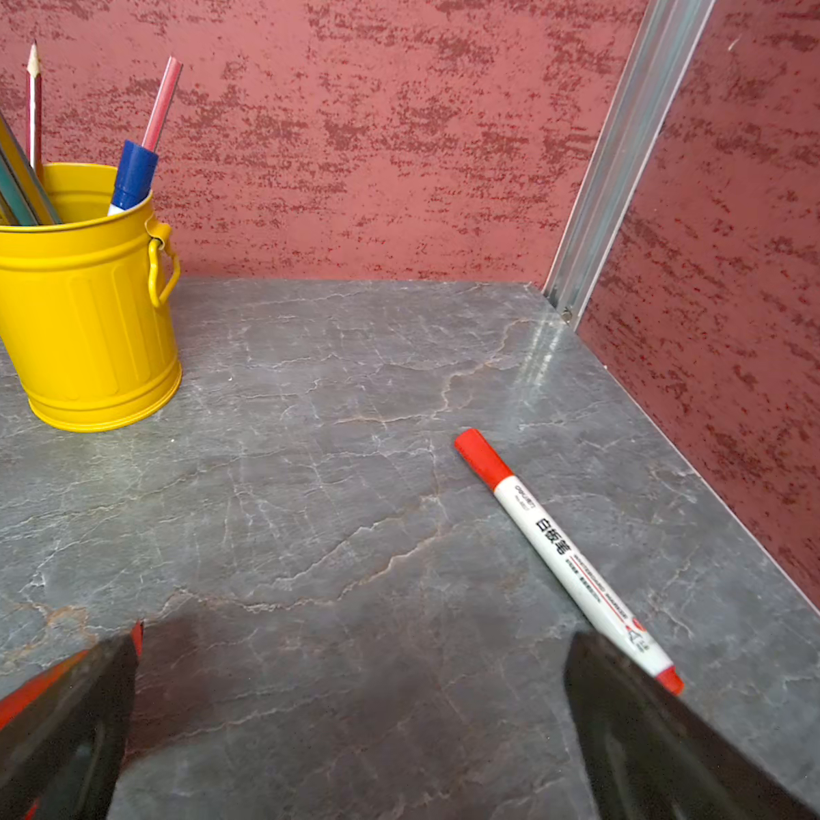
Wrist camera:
end effector tip to the red-capped white marker distance - 16.0 cm
L/R offset from the fingertips to the yellow pencil cup - left: 13.2 cm
approach-axis distance from the gripper tips to the yellow pencil cup - 15.7 cm
